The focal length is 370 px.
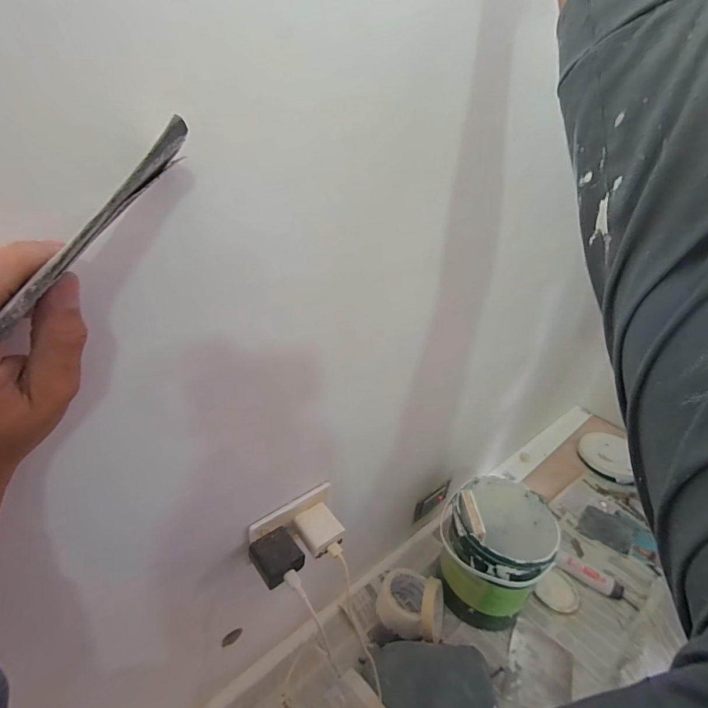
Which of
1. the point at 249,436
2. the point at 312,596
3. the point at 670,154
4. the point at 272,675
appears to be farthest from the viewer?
the point at 312,596

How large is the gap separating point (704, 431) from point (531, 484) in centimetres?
100.0

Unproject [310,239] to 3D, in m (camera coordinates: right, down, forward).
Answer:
(-0.043, -0.113, 0.363)

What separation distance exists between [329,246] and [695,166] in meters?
0.273

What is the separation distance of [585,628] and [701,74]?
34.95 inches

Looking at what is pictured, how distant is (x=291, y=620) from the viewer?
659 millimetres

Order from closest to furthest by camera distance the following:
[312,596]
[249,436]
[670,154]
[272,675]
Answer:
[670,154] → [249,436] → [272,675] → [312,596]

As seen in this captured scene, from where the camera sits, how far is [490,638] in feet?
2.249

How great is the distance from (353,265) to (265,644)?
25.57 inches

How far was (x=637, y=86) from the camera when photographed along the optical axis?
0.700 feet

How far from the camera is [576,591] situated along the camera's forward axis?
770mm

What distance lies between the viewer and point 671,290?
0.191 meters

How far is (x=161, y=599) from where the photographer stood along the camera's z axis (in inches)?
16.09

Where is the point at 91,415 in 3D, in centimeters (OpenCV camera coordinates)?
(-19.4, 4.6, 27.3)

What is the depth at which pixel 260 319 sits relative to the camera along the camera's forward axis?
0.346m

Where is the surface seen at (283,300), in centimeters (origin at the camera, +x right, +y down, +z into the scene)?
(-6.9, -5.3, 36.0)

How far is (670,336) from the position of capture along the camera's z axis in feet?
0.607

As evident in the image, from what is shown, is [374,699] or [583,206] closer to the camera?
[583,206]

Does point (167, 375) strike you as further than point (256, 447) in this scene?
No

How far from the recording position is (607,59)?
0.222 m

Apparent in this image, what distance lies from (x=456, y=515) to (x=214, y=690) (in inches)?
18.43

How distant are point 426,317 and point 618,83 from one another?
0.982ft
